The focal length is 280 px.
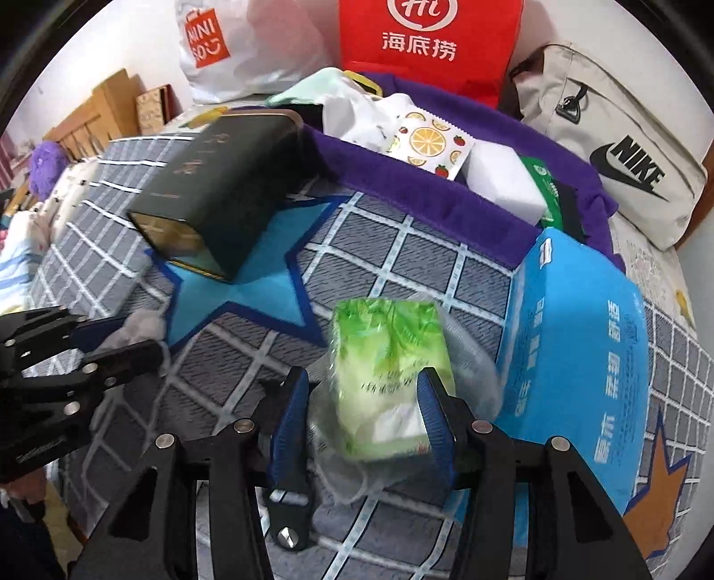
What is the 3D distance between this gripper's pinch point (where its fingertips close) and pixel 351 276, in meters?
0.065

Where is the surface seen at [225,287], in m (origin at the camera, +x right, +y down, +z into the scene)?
(-0.089, -0.011, 0.162)

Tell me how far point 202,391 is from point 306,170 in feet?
0.585

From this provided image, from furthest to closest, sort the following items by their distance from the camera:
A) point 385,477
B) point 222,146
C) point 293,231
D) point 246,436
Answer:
1. point 293,231
2. point 222,146
3. point 385,477
4. point 246,436

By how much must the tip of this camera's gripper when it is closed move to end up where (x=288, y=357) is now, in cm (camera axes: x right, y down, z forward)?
(-4.2, -0.7, 1.5)

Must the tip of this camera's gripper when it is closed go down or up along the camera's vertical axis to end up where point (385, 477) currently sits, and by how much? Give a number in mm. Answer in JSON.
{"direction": "down", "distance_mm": 48}

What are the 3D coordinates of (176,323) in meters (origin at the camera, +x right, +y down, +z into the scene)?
(-0.121, 0.013, 0.149)

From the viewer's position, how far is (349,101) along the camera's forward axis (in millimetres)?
197

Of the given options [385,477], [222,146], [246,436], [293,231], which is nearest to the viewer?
[246,436]

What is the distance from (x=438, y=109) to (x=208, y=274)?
31.7cm

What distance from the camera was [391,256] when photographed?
0.176 meters

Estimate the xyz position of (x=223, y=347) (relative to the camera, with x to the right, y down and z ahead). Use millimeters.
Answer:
(-80, 25, 143)

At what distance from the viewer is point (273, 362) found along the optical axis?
14.2cm

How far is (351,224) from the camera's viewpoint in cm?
18.3

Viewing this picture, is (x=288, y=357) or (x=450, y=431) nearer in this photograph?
(x=450, y=431)

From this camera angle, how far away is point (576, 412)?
76mm

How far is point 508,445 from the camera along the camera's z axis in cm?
6.4

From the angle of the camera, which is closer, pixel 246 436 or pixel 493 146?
pixel 246 436

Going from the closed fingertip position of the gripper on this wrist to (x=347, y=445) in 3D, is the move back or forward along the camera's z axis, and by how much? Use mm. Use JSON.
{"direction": "back", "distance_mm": 27}

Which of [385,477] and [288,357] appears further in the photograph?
[288,357]

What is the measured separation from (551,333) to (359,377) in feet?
0.278

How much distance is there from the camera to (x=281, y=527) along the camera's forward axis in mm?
98

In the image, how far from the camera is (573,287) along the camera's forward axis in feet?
0.341

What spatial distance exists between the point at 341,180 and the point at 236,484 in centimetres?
20.4

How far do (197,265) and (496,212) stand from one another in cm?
19.4

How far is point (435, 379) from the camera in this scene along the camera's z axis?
0.333 feet

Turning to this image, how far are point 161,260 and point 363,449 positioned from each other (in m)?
0.195
